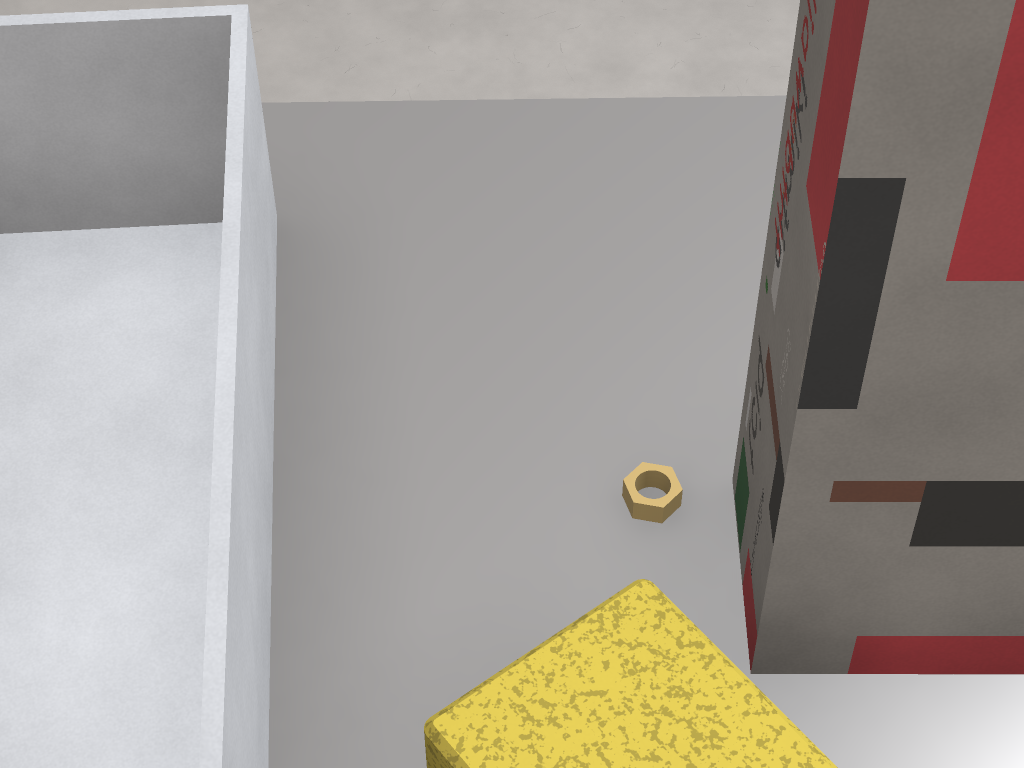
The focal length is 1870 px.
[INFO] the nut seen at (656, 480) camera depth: 46.4 centimetres.
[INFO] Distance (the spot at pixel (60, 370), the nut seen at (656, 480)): 15.8 centimetres.
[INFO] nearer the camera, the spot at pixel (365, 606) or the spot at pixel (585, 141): The spot at pixel (365, 606).
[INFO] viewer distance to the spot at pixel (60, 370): 48.8 centimetres.
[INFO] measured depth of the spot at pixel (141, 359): 49.1 centimetres.
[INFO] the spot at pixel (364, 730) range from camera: 42.2 centimetres.
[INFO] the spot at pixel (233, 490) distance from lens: 37.6 centimetres.
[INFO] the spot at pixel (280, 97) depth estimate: 172.8 centimetres.
